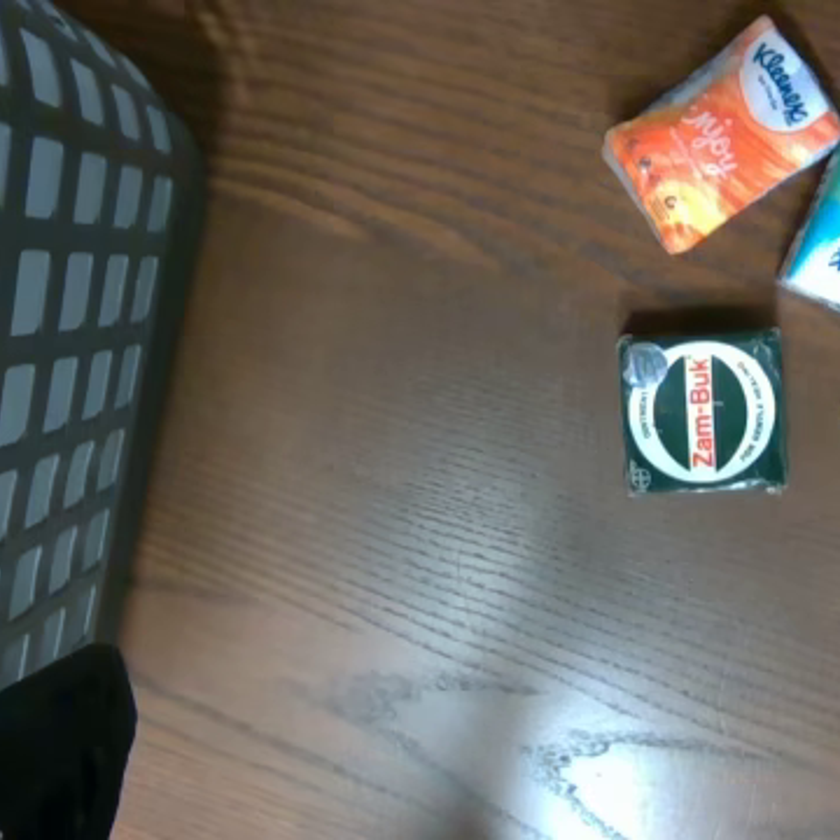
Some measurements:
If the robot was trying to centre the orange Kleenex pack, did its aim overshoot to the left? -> yes
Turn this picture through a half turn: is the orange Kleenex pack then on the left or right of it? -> left
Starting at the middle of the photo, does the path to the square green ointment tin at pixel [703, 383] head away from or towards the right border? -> towards
